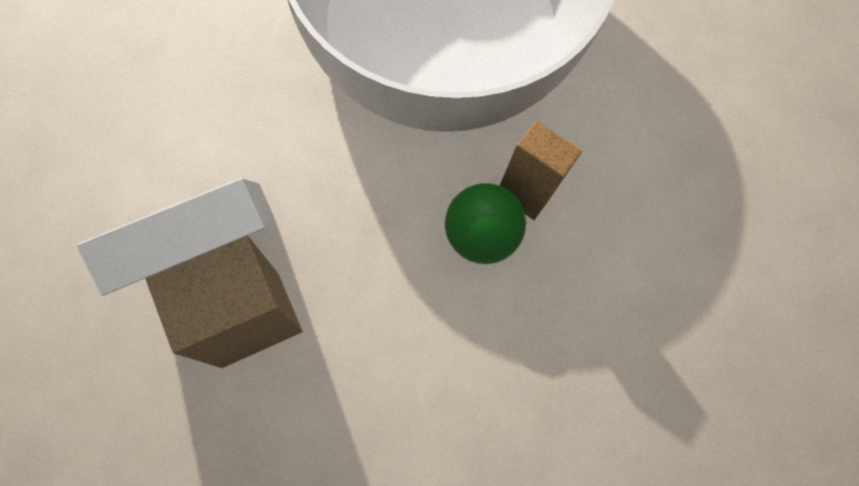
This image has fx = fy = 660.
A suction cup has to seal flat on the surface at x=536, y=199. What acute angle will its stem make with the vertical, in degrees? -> 90°
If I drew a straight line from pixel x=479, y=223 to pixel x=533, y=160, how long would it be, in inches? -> 2.1 inches
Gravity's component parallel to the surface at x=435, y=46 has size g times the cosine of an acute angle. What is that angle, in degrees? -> 90°
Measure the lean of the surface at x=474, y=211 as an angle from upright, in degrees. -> 68°
